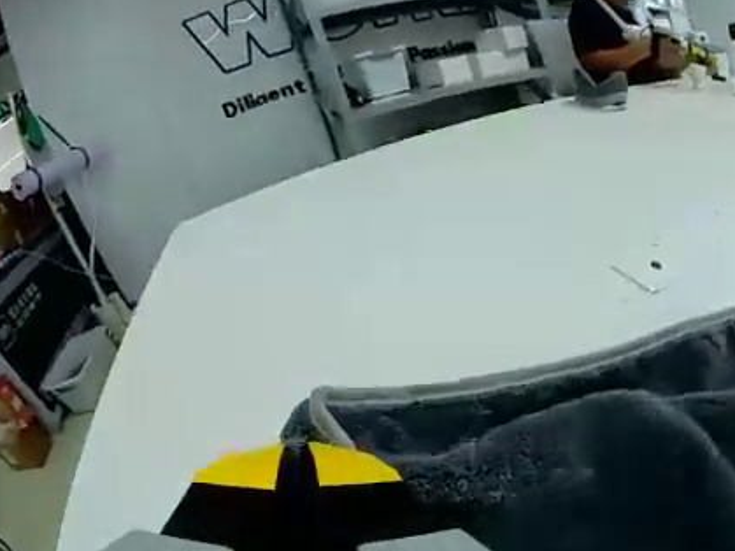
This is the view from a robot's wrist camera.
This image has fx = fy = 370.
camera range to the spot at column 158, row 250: 6.8 ft.
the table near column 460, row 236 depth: 1.1 ft.
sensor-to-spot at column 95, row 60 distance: 4.8 ft.
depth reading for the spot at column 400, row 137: 7.9 ft.
